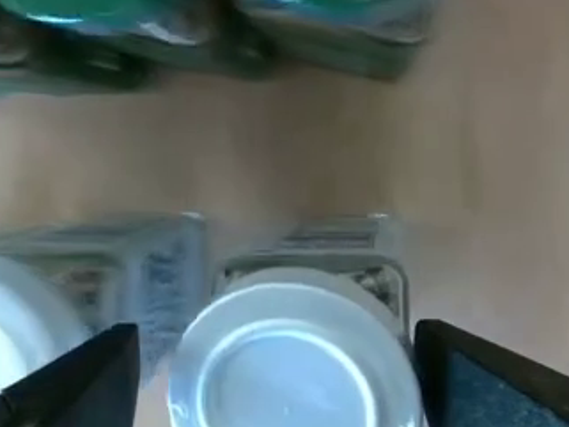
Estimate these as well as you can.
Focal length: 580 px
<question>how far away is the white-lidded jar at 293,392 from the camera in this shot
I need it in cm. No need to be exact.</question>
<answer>I'd estimate 9 cm.</answer>
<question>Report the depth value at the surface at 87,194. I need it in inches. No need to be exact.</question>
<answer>Roughly 8 in.</answer>
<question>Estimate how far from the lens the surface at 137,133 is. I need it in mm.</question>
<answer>Depth: 202 mm.</answer>
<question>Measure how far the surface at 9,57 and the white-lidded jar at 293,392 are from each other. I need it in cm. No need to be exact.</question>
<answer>I'd say 10 cm.</answer>
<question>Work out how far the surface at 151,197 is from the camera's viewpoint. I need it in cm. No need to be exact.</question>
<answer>Depth: 21 cm.</answer>
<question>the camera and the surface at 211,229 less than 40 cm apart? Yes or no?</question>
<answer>yes</answer>
